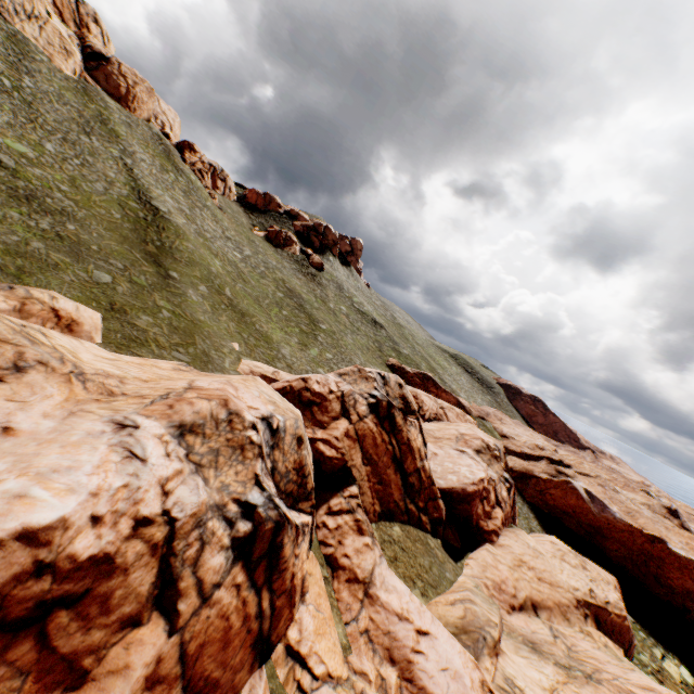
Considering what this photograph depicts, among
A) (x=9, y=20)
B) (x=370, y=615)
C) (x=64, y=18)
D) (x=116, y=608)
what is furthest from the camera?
(x=64, y=18)

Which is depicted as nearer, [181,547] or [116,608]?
[116,608]

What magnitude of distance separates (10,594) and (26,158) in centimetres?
3383

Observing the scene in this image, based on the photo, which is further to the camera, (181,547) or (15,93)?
(15,93)

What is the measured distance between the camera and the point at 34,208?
24219mm

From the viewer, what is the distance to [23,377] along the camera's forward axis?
12.8 metres

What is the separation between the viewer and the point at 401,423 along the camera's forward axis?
27.3 meters

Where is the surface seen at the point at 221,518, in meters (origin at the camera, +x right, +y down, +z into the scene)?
(-4.04, 5.54, 11.18)

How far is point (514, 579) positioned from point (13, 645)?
29.2 meters

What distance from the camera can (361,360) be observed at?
46781mm

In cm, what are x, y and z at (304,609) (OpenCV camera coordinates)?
(-189, 1159, 1530)

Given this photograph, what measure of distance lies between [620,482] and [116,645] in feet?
274

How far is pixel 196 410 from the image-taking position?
1319cm

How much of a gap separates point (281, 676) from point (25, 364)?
15.2 meters

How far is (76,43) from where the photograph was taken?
4691cm

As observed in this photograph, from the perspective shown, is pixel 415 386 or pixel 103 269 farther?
pixel 415 386

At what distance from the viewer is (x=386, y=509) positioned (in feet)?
80.1

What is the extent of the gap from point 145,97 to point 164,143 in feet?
25.8

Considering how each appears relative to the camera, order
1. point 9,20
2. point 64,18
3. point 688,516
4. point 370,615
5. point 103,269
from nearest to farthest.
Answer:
1. point 370,615
2. point 103,269
3. point 9,20
4. point 64,18
5. point 688,516

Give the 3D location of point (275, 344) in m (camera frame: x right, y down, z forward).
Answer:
(-7.03, -0.27, 34.34)

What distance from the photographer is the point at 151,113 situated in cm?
5494

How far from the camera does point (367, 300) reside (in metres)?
76.0

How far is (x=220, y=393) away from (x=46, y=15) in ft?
202
